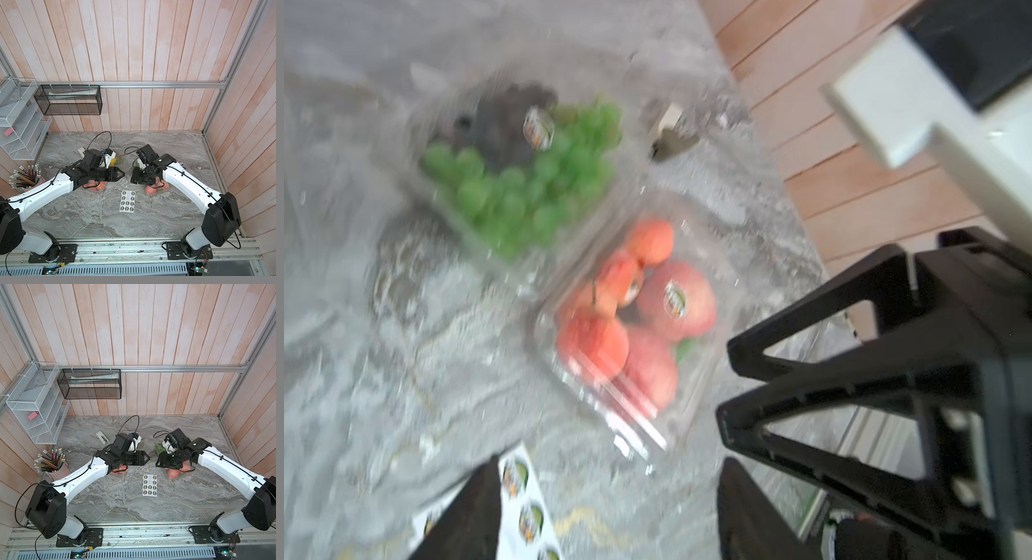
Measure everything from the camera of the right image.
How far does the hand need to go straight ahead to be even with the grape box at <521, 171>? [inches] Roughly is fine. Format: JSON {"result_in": 8}
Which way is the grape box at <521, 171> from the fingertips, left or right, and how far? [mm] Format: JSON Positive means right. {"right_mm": -58}
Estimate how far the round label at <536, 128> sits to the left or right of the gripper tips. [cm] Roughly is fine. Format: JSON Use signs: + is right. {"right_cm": -5}
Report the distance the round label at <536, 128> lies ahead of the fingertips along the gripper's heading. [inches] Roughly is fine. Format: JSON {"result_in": 8}
